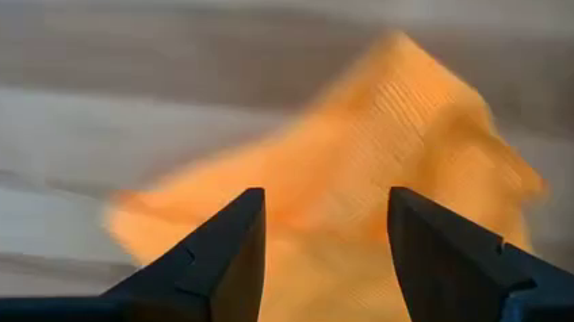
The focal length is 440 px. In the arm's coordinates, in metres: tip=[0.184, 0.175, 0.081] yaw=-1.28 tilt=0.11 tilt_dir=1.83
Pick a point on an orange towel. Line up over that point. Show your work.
Orange towel: at (395, 130)
Going straight down, the gripper lands at: (338, 110)
Offset right in the image ≈ 0.023 m
Offset up in the image ≈ -0.007 m
Image right, in the arm's axes = (cos(yaw), sin(yaw)) = (cos(-1.28), sin(-1.28)) = (0.287, -0.958)
Image up, in the arm's axes = (-sin(yaw), cos(yaw)) = (0.958, 0.287)
Move = offset right × image right + offset up × image up = 0.023 × (0.287, -0.958) + (-0.007) × (0.958, 0.287) = (0.000, -0.024) m
New position = tip + move = (0.184, 0.175) + (0.000, -0.024) = (0.184, 0.151) m
Distance to move = √(0.000² + (-0.024)²) = 0.024 m
Lined up already (within 0.02 m)? 0.024 ≥ 0.02, so no
